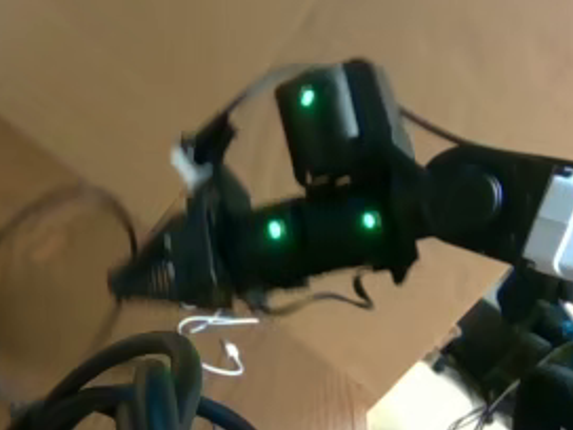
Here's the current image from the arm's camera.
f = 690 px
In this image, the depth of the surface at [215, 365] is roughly 78.8 centimetres.
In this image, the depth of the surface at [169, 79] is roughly 91.3 centimetres.
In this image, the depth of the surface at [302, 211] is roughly 43.4 centimetres.
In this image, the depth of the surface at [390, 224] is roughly 42.1 centimetres.
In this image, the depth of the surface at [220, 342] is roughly 84.3 centimetres.
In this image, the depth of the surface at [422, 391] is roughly 376.7 centimetres.
